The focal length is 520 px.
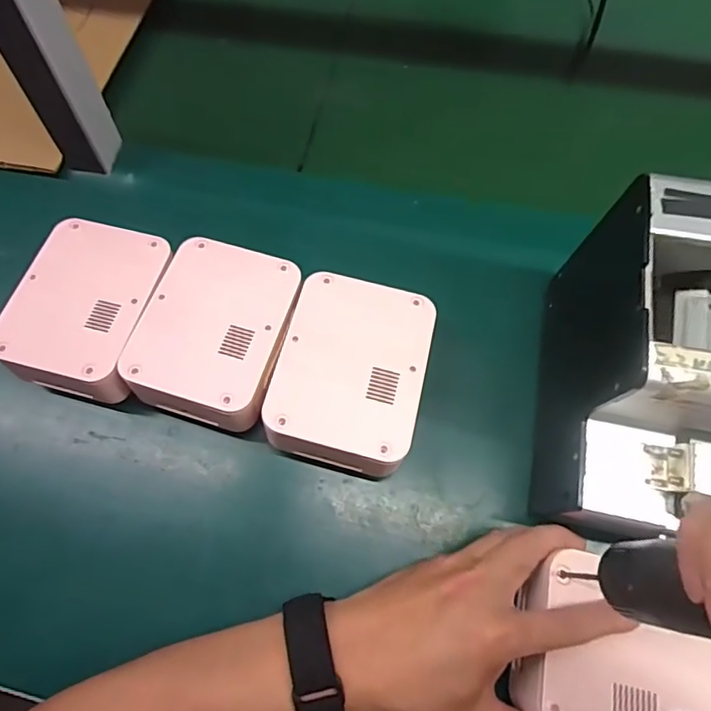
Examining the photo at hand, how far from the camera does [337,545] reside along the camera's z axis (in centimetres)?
37.1

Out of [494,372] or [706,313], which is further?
[494,372]

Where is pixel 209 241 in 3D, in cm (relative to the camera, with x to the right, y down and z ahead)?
(-11.5, -8.8, 39.5)

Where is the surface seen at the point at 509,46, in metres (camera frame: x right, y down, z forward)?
(0.155, -0.321, 0.556)

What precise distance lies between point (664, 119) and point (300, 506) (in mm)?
521

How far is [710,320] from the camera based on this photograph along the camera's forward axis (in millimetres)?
307

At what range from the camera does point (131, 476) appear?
1.234ft

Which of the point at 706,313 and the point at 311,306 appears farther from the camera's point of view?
the point at 311,306

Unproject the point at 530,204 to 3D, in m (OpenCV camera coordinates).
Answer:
(0.194, -0.173, 0.617)

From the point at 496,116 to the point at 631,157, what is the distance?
0.475 feet

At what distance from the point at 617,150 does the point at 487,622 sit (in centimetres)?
50.9

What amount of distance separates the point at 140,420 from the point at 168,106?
387 millimetres

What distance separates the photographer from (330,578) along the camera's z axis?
1.195 feet

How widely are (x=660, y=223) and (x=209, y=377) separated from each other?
27.7 cm

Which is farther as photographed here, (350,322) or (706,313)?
(350,322)

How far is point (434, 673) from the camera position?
0.273 m

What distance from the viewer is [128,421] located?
0.394 m

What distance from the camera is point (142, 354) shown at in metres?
0.349

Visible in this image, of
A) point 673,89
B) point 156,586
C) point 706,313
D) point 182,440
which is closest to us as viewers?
point 706,313

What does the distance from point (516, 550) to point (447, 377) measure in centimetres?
14.4

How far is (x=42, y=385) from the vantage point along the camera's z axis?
0.376 m

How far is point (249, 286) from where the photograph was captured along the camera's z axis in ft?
1.243

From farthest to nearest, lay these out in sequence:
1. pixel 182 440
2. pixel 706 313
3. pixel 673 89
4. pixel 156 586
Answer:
pixel 673 89
pixel 182 440
pixel 156 586
pixel 706 313
